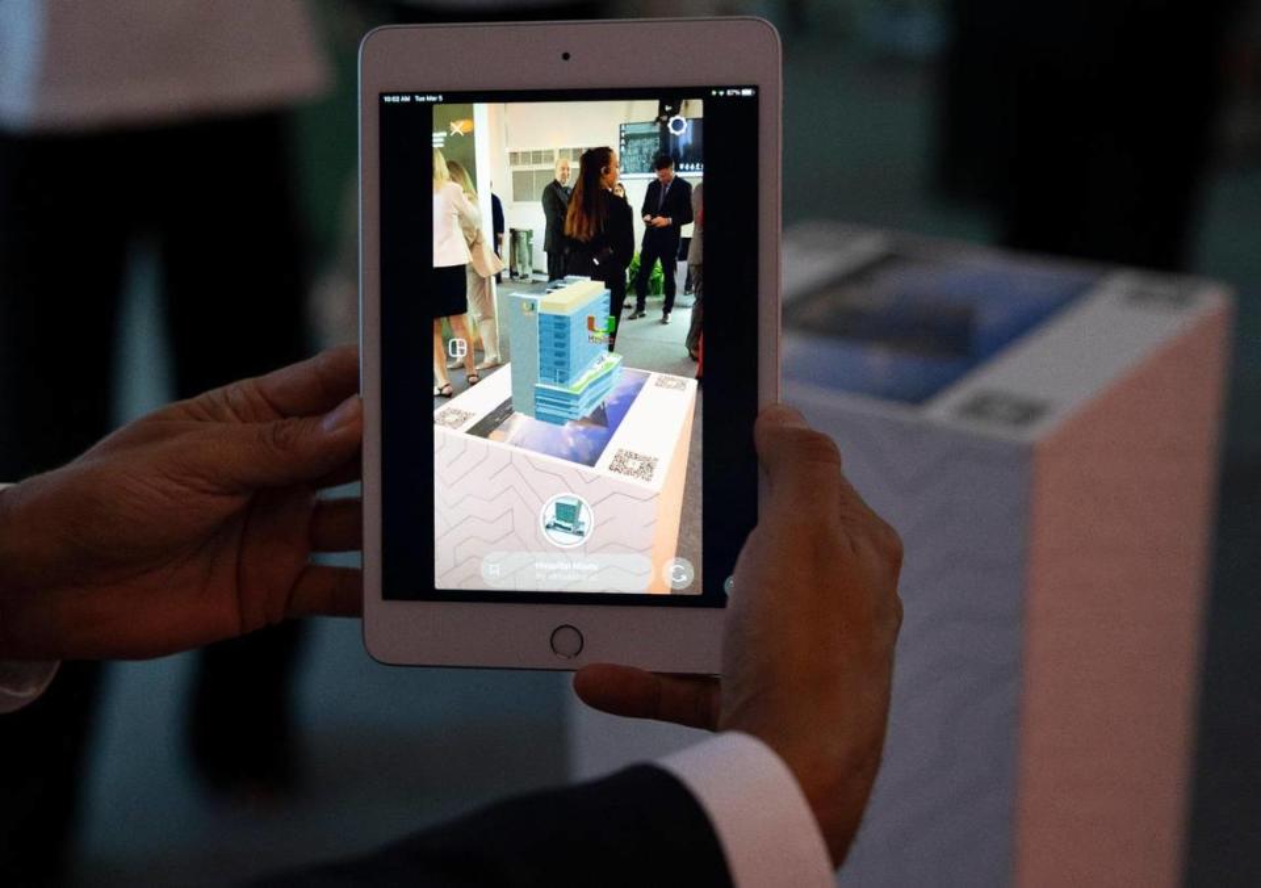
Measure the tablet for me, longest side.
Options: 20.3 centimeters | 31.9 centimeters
20.3 centimeters

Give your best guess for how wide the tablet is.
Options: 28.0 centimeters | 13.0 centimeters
13.0 centimeters

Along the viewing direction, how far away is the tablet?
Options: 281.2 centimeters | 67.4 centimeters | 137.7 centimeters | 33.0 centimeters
67.4 centimeters

